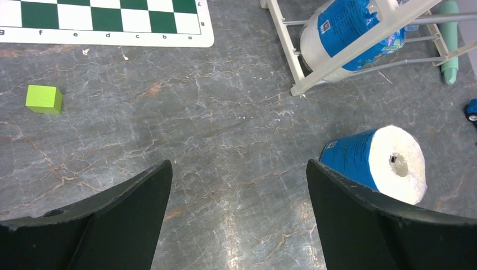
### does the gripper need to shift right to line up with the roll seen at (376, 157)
Yes.

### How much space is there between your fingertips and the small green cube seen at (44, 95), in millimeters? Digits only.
251

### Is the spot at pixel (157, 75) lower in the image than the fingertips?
No.

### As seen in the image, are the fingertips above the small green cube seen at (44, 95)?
No.

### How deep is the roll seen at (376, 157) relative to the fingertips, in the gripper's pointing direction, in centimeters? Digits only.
9.7

